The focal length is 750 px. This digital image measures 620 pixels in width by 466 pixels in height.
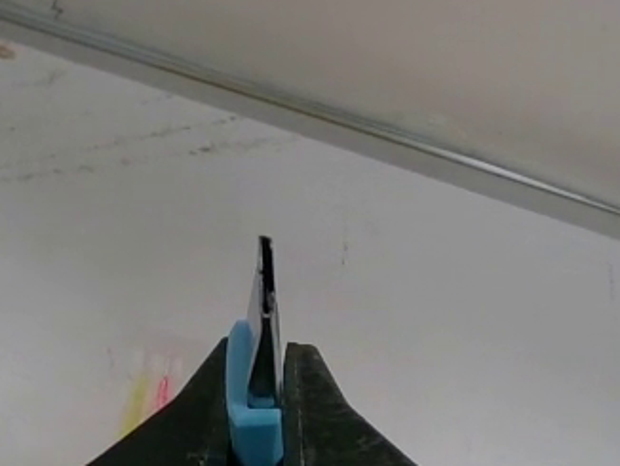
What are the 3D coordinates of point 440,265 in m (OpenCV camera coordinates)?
(0.069, 0.018, 0.398)

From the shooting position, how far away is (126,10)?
1.467ft

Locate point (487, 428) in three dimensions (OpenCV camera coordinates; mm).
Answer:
(85, 94, 353)

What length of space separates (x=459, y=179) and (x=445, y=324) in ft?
0.312

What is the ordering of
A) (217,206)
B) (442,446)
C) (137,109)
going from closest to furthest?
(442,446), (217,206), (137,109)

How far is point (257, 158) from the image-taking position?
0.419 metres

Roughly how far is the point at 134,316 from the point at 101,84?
14.9cm

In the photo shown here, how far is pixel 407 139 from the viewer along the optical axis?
445 millimetres

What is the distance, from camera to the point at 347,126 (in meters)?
0.443

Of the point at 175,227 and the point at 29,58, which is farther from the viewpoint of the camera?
the point at 29,58

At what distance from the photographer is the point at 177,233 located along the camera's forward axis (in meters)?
0.388

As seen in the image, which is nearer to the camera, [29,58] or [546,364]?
[546,364]

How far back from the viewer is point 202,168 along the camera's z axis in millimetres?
411

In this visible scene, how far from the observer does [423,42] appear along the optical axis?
0.399m

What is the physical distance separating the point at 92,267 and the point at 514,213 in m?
0.231

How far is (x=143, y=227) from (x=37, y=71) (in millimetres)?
123

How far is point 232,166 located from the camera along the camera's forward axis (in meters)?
0.414

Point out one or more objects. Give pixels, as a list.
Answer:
- slim pale-blue pen (251, 417)
